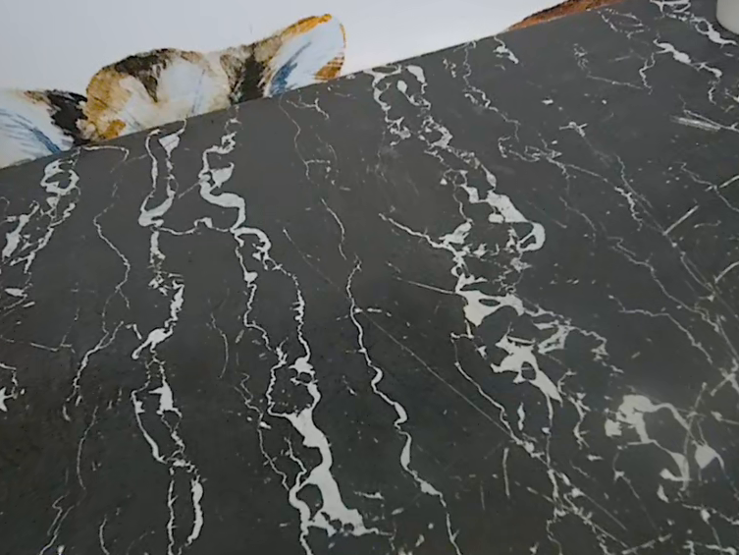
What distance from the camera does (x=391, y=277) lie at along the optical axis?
1.087 feet

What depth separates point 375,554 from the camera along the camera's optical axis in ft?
0.763

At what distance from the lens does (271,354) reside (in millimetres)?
306

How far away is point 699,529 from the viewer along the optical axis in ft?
0.733

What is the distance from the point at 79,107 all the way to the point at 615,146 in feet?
1.176

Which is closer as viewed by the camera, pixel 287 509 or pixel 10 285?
pixel 287 509

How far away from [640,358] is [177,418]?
0.202 meters

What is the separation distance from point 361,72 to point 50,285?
0.810 feet

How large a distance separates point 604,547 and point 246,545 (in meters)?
0.130

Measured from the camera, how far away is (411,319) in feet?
1.016

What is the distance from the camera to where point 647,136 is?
0.383 metres

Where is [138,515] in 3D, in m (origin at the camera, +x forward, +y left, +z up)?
(0.257, 0.093, -0.090)

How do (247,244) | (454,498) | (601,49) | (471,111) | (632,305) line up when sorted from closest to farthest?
(454,498), (632,305), (247,244), (471,111), (601,49)

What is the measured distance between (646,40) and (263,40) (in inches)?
10.30

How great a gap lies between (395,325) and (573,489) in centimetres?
10.8

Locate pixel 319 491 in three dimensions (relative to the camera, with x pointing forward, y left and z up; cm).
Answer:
(25.3, 2.0, -8.0)

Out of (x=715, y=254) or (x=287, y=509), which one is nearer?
(x=287, y=509)

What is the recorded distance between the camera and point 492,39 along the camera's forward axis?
48.6cm

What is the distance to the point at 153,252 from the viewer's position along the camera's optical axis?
1.215 feet

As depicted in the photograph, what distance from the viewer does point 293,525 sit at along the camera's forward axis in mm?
245

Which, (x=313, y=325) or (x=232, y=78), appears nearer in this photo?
(x=313, y=325)

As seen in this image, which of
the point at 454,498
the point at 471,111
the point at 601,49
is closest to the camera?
the point at 454,498

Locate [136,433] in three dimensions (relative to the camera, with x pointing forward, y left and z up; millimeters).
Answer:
(285, 102, -65)
